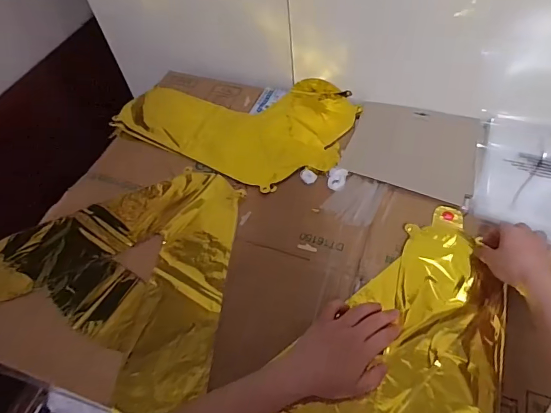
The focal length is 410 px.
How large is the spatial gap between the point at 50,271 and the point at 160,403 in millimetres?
261

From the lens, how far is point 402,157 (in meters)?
0.648

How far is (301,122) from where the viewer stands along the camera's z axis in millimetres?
745

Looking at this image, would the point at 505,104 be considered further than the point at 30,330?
Yes

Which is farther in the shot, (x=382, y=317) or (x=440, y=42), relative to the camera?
(x=440, y=42)

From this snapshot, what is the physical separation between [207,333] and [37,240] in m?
0.309

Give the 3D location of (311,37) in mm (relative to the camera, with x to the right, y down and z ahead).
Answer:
(62, -282, 680)

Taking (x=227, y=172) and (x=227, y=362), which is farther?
(x=227, y=172)

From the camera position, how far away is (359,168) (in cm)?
64.8

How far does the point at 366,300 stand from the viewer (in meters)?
0.539

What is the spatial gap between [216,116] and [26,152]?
49.4 centimetres

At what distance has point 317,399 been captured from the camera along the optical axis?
0.482 meters

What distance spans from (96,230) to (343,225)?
37.2cm

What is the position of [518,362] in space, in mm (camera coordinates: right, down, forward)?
(287, 183, 486)

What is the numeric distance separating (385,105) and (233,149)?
0.914 ft

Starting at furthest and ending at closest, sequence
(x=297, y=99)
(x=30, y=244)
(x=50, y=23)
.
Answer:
(x=50, y=23), (x=297, y=99), (x=30, y=244)

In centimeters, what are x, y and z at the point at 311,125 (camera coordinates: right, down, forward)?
(6.6, -14.7, 73.8)

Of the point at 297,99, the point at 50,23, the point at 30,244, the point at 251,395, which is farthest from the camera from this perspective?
the point at 50,23

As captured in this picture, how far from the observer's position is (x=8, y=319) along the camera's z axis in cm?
60.1

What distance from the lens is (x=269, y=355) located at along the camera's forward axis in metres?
0.500

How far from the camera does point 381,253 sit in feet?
1.882

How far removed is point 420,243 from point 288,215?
0.192 m

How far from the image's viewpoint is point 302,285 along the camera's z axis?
0.548 meters
